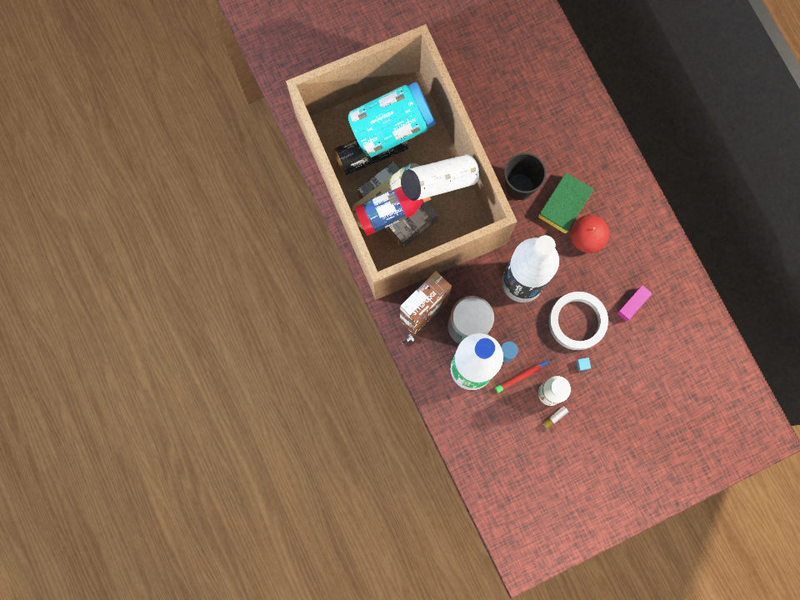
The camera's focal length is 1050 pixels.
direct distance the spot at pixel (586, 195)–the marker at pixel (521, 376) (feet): 1.1
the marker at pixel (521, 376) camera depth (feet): 6.1
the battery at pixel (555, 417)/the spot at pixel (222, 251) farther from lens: spot at pixel (222, 251)
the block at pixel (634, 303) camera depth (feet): 6.1
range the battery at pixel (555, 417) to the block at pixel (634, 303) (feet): 0.8
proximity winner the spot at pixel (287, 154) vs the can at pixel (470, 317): can at pixel (470, 317)
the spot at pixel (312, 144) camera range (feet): 5.8
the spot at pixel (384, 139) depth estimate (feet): 5.9
